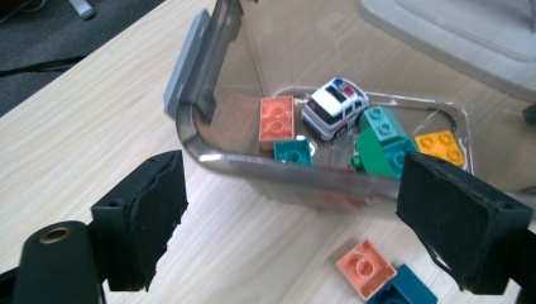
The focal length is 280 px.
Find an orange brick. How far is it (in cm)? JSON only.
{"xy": [276, 120], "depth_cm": 25.9}
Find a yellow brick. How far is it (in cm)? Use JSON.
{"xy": [443, 145], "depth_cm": 23.2}
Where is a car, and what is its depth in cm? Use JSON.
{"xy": [335, 107], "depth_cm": 23.6}
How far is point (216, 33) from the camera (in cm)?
17.8
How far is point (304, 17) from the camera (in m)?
0.343
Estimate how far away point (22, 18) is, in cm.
142.3
